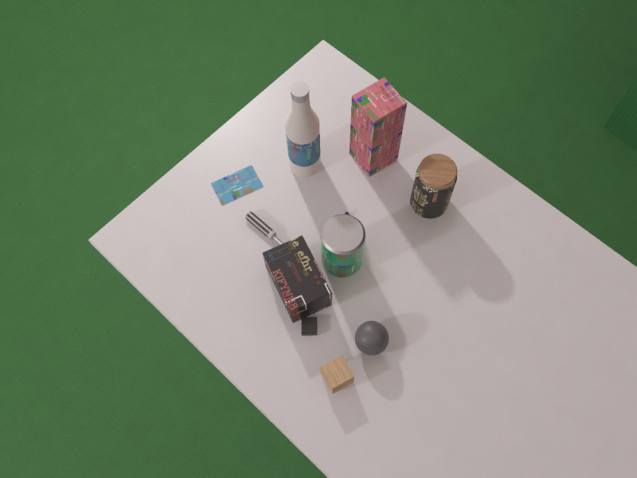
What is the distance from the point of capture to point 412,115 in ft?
4.343

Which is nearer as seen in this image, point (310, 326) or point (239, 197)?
point (310, 326)

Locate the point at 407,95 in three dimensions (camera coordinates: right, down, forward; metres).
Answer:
(0.291, -0.471, 2.199)

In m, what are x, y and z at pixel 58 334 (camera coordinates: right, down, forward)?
(-0.729, 0.267, 1.882)

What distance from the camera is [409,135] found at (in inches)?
51.33

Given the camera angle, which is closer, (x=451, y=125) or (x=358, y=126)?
(x=358, y=126)

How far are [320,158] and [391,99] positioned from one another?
0.204 metres

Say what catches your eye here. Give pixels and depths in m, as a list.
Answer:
- can (342, 245): 1.089 m
- ball (372, 338): 1.080 m

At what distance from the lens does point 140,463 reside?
1.734m

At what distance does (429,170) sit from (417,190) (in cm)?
4.9

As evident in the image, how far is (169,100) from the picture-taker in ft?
7.242

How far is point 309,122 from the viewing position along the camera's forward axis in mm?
1127

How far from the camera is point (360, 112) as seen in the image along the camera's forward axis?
1.132 metres

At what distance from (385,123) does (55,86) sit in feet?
4.992

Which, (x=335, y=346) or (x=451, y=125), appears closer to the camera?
(x=335, y=346)

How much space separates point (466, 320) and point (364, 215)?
26.3 cm

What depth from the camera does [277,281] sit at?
1.115 m

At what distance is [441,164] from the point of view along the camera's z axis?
1.135 m
